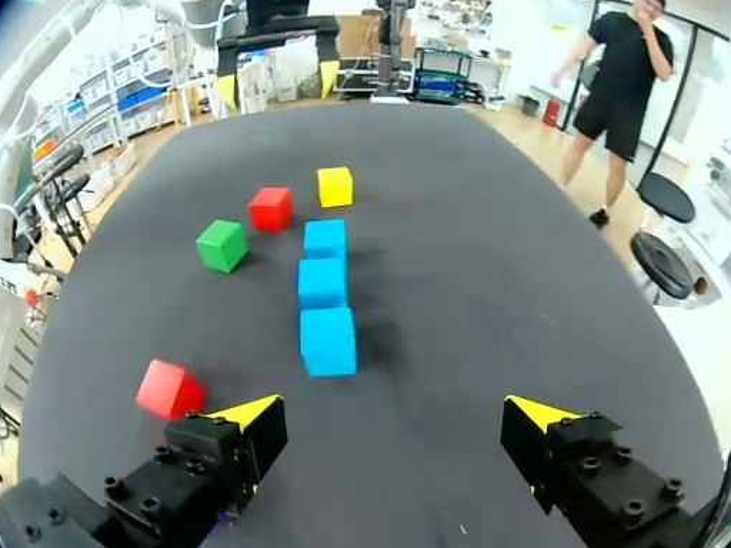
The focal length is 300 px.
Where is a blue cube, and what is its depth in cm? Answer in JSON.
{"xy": [327, 330], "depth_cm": 16.2}
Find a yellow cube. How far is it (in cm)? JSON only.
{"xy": [336, 184], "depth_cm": 27.3}
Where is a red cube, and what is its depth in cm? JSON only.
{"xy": [273, 206], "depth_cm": 23.7}
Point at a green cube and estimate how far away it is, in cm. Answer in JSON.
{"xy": [222, 244], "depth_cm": 20.1}
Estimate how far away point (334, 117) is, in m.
0.473
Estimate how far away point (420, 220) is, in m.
0.285
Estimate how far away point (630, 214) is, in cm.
211.4
